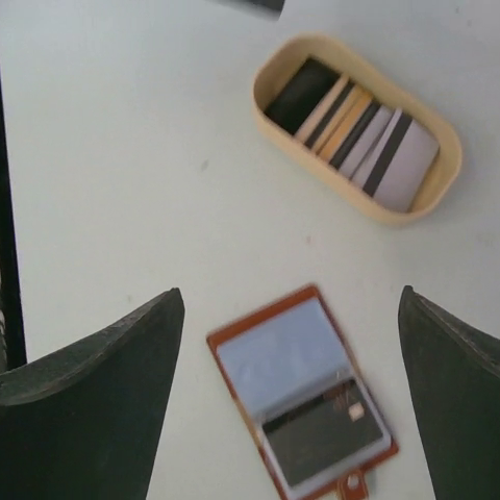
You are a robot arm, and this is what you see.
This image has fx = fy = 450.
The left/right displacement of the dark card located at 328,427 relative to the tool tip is 2.9 cm to the right.
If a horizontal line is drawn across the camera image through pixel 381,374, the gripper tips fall above it.
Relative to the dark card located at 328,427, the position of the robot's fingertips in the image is higher.
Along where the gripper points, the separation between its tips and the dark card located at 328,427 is 3.4 cm.
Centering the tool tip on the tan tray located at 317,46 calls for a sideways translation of 2.3 cm to the right.
